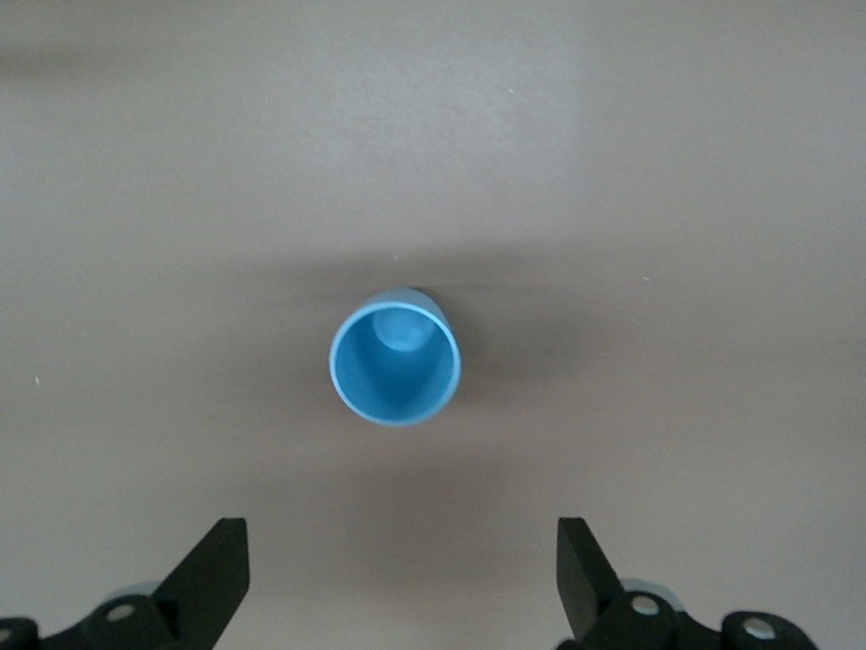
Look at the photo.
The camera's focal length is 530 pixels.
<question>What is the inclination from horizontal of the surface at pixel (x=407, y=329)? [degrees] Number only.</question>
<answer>1</answer>
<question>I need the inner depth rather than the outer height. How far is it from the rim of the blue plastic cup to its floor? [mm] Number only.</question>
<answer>103</answer>
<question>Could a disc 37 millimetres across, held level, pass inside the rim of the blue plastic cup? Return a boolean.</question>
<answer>True</answer>
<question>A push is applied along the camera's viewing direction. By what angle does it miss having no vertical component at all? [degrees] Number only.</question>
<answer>74</answer>
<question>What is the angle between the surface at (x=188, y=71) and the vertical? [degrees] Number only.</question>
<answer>90</answer>
